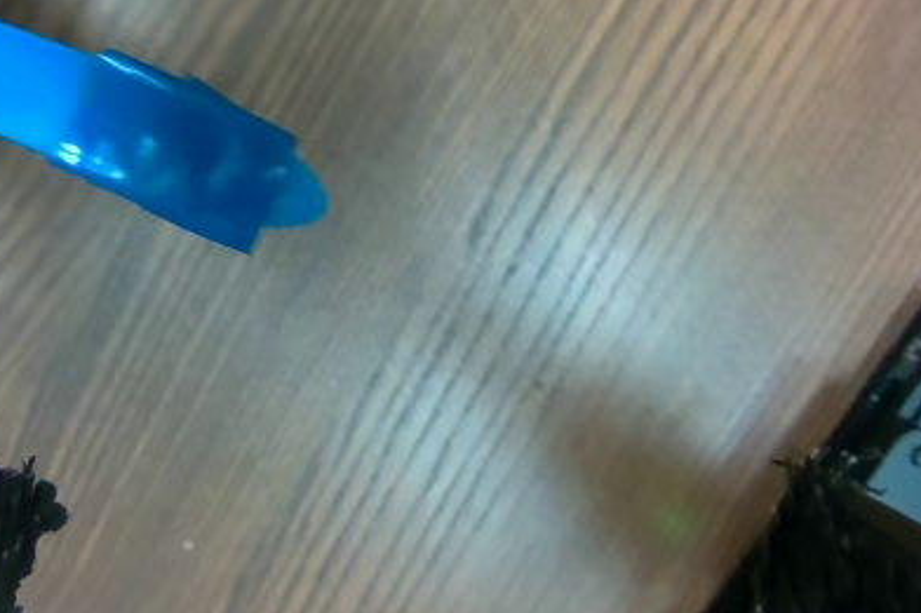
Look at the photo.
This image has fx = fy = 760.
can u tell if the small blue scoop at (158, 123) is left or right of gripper left
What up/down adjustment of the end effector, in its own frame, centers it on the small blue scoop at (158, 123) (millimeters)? up 31 millimeters
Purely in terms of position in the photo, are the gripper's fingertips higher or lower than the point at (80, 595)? higher
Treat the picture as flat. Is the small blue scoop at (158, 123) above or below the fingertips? above
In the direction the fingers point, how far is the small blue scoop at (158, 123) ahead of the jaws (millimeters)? 60 millimeters
